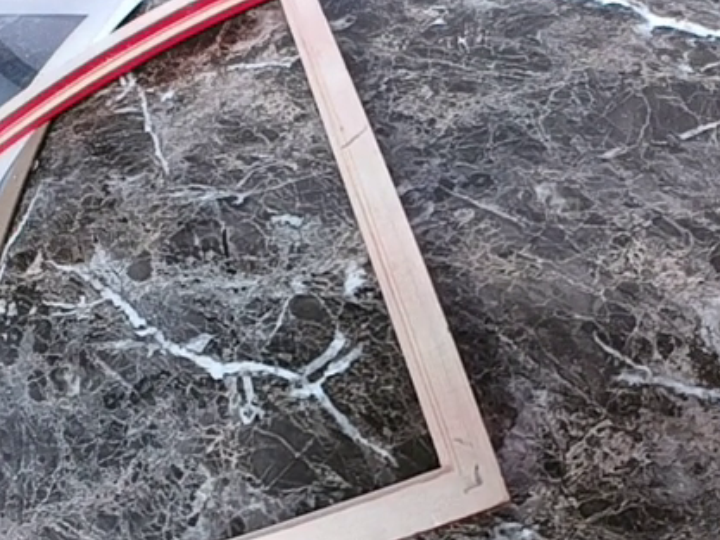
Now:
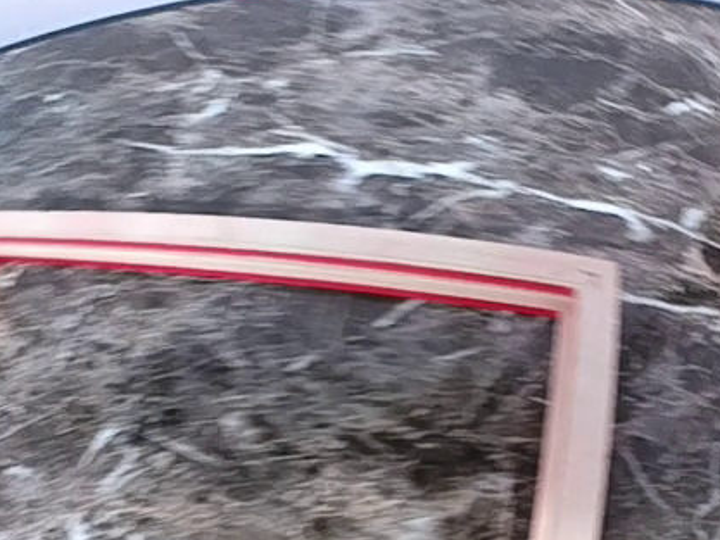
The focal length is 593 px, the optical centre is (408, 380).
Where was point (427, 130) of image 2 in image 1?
[708, 4]
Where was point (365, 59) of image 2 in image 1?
out of view
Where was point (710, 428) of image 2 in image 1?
out of view
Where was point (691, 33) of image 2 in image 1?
out of view
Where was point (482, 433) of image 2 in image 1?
out of view
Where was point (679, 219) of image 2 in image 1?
out of view
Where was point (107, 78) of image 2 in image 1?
out of view
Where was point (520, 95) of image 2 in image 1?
out of view
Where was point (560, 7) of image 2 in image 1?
out of view
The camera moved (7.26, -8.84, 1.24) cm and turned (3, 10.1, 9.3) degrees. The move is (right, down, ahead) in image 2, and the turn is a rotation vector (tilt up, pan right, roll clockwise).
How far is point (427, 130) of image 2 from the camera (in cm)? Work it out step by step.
Same point in image 1: (708, 4)
Lens distortion: too large to triangulate
Depth ≈ 26.6 cm
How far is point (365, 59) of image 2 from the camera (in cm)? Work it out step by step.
Same point in image 1: out of view, so can't triangulate
Depth ≈ 28.4 cm
